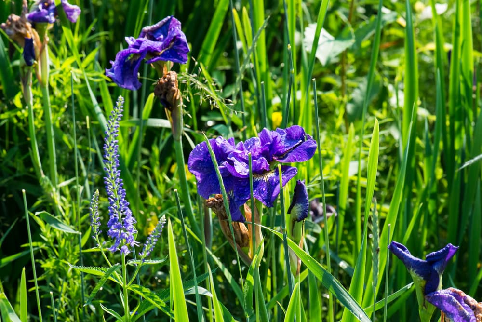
Tell me the distance from the viewpoint to the green leaf at [94, 271]. 70.8cm.
What's the span of the serrated leaf at [102, 282] along its longest direction? 4.3cm.
